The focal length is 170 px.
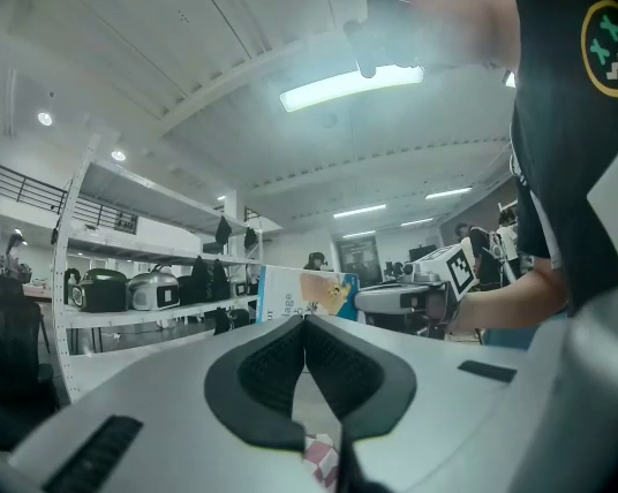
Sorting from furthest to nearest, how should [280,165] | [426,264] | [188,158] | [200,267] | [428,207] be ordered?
[428,207], [280,165], [188,158], [200,267], [426,264]

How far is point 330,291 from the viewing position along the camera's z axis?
0.735ft

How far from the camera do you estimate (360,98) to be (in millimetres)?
1411

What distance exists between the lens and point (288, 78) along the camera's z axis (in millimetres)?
1134

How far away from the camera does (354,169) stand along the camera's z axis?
2.59m

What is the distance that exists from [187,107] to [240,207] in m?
1.58

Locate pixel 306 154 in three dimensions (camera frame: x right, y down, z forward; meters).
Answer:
(-0.031, -1.305, 2.279)

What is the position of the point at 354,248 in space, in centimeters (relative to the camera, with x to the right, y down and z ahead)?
(166.1, 7.3, 627.4)

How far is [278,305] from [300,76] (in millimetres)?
1811

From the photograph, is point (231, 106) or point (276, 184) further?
point (276, 184)

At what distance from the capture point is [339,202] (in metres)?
4.04

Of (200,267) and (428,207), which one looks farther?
(428,207)

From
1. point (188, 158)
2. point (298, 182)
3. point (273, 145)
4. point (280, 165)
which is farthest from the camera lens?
point (298, 182)

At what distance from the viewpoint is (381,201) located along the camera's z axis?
4192mm

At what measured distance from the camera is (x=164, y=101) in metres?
1.01

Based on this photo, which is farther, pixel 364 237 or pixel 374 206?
pixel 364 237

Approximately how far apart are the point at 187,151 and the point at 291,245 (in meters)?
4.19

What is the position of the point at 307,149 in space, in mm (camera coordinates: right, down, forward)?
(-12, -1328, 2160)

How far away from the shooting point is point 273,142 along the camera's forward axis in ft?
6.35

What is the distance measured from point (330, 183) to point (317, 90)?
212.2 centimetres

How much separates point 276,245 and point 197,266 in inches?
176.19

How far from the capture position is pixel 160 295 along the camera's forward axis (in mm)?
909

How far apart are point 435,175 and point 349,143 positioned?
230.1 centimetres
